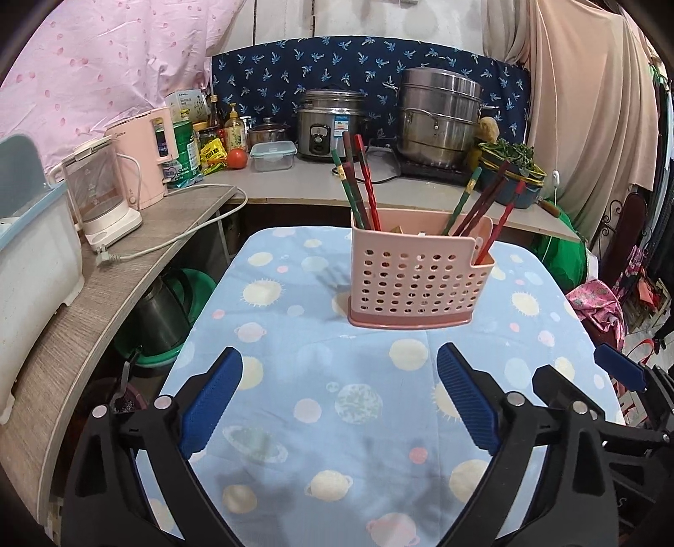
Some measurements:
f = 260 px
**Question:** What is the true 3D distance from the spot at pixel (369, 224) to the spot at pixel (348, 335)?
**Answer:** 14.5 centimetres

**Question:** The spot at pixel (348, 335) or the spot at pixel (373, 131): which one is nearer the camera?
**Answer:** the spot at pixel (348, 335)

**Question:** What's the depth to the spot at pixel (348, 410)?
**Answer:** 25.1 centimetres

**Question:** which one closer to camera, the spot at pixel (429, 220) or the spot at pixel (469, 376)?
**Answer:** the spot at pixel (469, 376)

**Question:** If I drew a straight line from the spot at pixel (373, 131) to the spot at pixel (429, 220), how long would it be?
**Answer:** 91.0 centimetres

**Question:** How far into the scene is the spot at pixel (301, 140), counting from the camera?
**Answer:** 80.4 centimetres

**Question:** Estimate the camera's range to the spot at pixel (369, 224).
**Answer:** 30.8 centimetres

